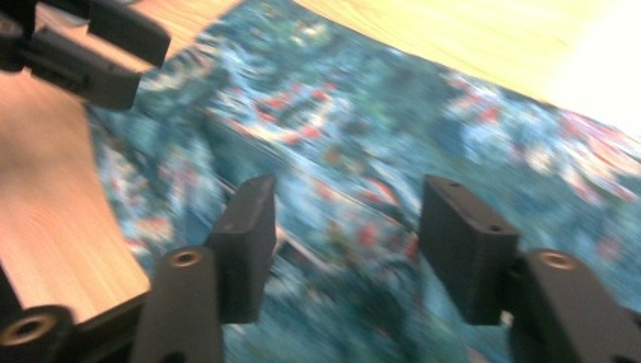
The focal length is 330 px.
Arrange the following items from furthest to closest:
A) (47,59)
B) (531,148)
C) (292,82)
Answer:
(292,82) > (531,148) > (47,59)

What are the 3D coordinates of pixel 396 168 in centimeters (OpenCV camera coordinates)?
(4.6, -0.7, 19.8)

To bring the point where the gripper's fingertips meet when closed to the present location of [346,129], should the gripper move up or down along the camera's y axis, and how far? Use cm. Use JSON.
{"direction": "up", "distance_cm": 4.1}

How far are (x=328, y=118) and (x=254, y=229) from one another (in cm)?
16.1

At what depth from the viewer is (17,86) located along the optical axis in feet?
0.916

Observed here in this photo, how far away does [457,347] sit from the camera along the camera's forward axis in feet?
0.427

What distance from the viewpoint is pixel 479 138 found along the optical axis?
209 millimetres

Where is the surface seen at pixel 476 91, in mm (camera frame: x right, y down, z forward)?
(112, -64, 234)

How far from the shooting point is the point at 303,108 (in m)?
0.233

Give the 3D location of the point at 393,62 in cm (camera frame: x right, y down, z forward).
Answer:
(5.4, -8.7, 24.1)

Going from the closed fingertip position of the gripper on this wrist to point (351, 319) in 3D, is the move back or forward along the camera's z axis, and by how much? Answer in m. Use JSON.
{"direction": "forward", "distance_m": 0.037}

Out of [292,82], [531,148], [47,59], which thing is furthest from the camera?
[292,82]

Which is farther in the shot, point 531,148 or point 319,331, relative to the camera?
point 531,148

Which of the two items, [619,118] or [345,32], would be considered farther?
[345,32]

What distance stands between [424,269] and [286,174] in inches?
3.62

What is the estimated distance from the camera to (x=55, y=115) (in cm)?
25.4

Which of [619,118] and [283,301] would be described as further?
[619,118]

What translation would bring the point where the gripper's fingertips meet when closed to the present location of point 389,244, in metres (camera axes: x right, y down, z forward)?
(0.027, 0.026, 0.056)

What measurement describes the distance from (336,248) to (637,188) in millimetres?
171

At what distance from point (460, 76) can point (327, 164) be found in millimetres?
125

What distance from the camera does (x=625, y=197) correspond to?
17.8cm

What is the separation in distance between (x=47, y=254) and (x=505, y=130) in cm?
28.5

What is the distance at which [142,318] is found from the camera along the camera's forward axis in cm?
5.0

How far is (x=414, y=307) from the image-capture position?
0.489 feet

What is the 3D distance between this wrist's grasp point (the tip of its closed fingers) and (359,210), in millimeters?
73

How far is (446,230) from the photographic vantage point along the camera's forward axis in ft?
0.285

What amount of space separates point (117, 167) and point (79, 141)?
49 mm
